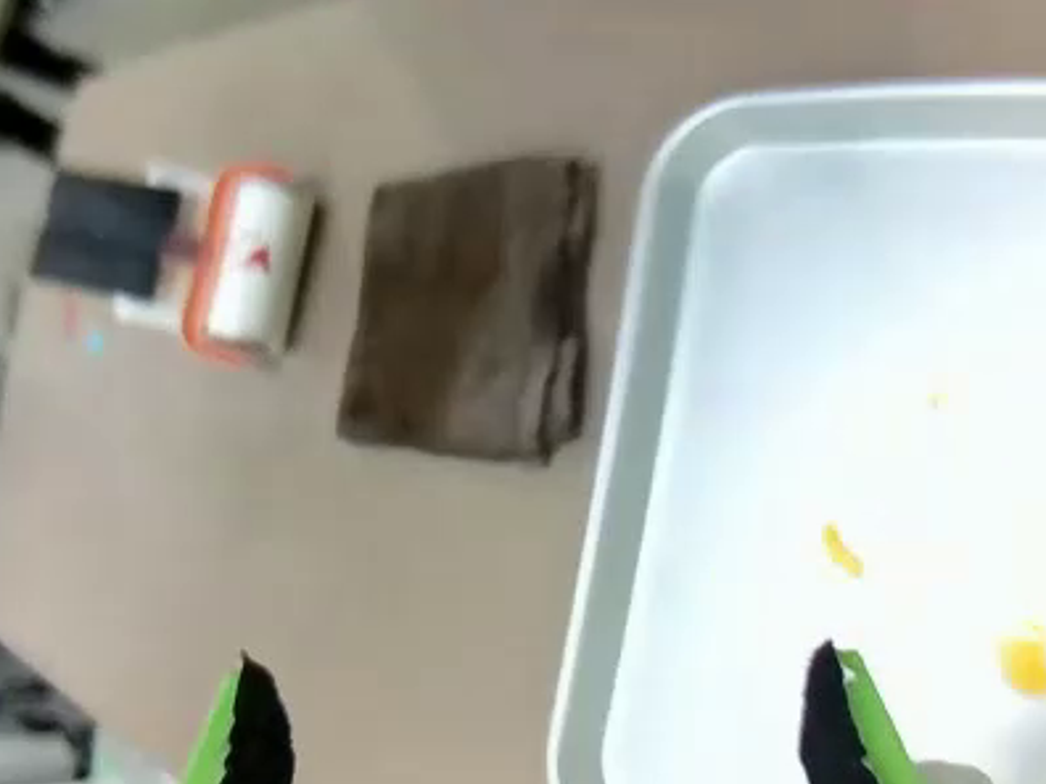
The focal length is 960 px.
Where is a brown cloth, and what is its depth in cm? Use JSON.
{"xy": [466, 365], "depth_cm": 51.5}
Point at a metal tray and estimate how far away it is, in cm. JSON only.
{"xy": [983, 331], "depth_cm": 36.2}
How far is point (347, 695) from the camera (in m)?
0.551
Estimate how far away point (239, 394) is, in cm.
66.1
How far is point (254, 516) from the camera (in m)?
0.628
